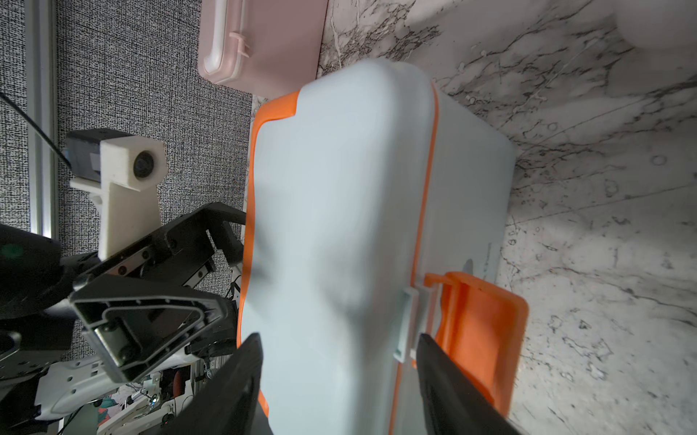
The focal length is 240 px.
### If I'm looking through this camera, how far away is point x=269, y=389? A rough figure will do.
Point x=269, y=389 is at a depth of 0.15m.

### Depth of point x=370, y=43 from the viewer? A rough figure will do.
Seen from the camera, point x=370, y=43 lies at a depth of 0.32m.

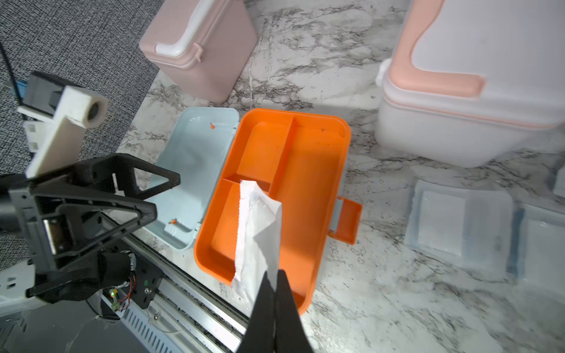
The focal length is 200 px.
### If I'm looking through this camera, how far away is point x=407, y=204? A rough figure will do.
Point x=407, y=204 is at a depth of 0.31m.

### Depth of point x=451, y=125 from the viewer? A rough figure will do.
Seen from the camera, point x=451, y=125 lies at a depth of 0.21m.

